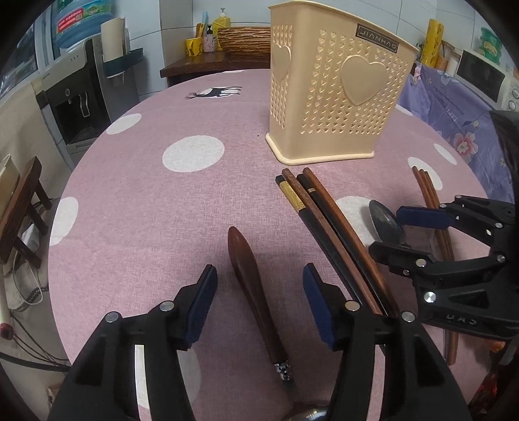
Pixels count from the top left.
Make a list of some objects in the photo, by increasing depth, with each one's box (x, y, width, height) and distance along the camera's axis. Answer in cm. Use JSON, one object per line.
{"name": "metal spoon", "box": [228, 226, 99, 195], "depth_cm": 12.2}
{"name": "wooden chopstick", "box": [297, 168, 103, 149], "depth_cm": 12.7}
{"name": "black chopstick", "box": [275, 175, 91, 129], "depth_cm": 14.8}

